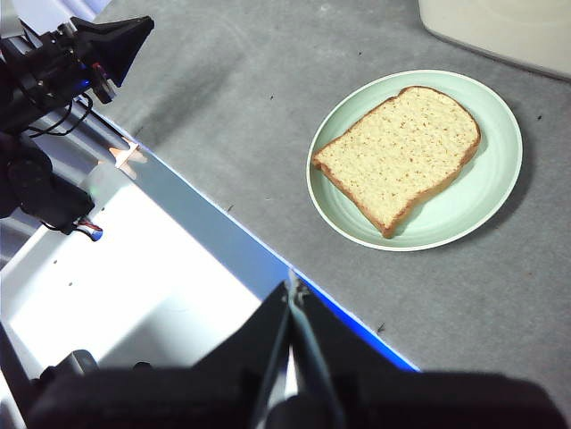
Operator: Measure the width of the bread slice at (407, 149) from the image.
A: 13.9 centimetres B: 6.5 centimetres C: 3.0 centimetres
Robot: A: 13.9 centimetres
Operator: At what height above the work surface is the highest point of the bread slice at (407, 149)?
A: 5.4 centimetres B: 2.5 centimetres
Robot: B: 2.5 centimetres
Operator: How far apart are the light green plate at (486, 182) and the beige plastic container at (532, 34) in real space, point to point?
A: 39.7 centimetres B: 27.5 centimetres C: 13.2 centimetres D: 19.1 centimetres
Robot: C: 13.2 centimetres
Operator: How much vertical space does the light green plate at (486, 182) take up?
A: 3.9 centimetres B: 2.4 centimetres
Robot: B: 2.4 centimetres
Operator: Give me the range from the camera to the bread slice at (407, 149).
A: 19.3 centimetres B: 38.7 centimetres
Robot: B: 38.7 centimetres
